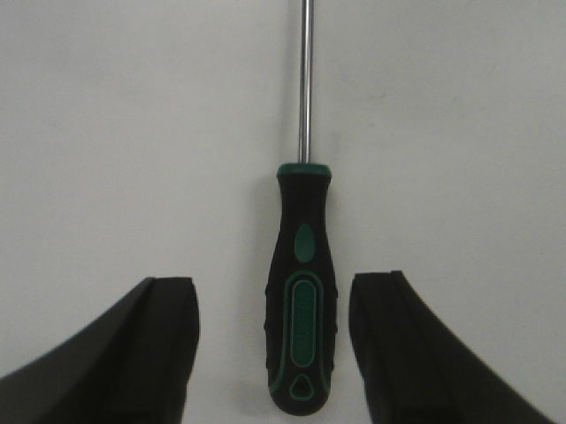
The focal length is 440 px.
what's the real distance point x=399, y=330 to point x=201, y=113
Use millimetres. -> 168 millimetres.
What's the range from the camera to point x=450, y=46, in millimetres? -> 229 millimetres.
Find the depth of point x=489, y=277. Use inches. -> 8.6 inches.
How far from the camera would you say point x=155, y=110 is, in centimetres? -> 22.7 centimetres.
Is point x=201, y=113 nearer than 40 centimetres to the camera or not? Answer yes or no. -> Yes.
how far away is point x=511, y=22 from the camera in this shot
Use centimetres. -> 22.7 centimetres.
